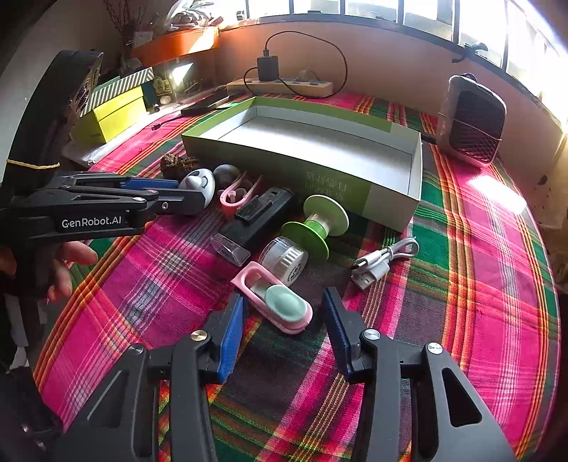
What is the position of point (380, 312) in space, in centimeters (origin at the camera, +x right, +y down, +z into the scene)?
(6.0, 4.5, 11.9)

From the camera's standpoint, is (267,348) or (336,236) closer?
(267,348)

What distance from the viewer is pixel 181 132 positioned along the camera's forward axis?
0.994ft

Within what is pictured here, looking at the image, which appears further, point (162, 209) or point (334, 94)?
point (334, 94)

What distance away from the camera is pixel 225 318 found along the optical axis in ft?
0.29

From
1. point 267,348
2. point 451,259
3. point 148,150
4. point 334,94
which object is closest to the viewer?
point 267,348

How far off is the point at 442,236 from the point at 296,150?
0.17 meters

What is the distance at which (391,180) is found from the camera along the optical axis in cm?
19.7

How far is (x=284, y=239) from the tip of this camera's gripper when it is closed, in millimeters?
36

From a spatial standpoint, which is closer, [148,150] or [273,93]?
[148,150]

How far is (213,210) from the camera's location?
0.584ft

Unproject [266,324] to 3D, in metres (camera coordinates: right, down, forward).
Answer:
(-0.009, 0.049, 0.118)

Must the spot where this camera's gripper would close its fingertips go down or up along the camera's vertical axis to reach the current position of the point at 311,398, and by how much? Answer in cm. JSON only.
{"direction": "down", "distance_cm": 4.6}

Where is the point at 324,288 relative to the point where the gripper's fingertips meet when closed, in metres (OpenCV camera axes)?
(0.025, -0.006, 0.003)

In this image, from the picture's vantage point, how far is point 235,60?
0.49m

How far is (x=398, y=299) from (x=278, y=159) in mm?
138

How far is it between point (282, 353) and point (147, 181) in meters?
0.17

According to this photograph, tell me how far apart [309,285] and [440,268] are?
10.4 centimetres

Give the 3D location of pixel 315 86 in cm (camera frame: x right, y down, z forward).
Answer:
(7.0, -32.2, 37.7)

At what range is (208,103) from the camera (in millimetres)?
364

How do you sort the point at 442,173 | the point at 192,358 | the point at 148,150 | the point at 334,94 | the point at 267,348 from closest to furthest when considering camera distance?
the point at 192,358 < the point at 267,348 < the point at 442,173 < the point at 148,150 < the point at 334,94

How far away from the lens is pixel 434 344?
63 mm

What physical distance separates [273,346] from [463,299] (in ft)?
0.46

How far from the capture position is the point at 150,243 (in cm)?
15.9

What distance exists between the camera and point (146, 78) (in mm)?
358

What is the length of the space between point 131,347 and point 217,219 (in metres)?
0.12

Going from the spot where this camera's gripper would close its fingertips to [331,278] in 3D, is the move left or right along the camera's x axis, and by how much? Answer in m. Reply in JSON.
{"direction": "right", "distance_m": 0.030}
